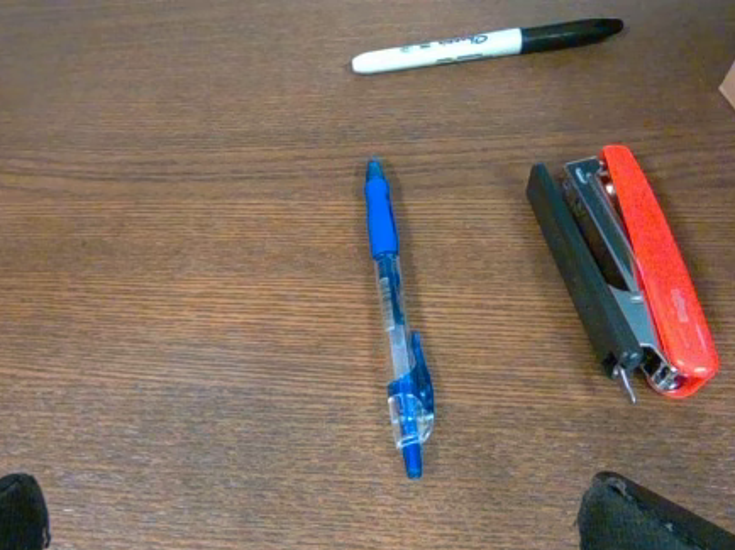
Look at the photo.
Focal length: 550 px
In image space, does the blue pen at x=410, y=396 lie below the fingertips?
No
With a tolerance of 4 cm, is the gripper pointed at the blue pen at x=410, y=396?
No
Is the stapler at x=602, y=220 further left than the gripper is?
No
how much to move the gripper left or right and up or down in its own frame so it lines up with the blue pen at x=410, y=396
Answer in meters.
right 0.032, down 0.041
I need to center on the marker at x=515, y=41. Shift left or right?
right
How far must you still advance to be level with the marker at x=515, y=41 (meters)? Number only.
0.240
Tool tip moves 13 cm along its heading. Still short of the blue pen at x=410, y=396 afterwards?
No
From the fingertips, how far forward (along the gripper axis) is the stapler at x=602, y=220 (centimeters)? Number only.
13.0
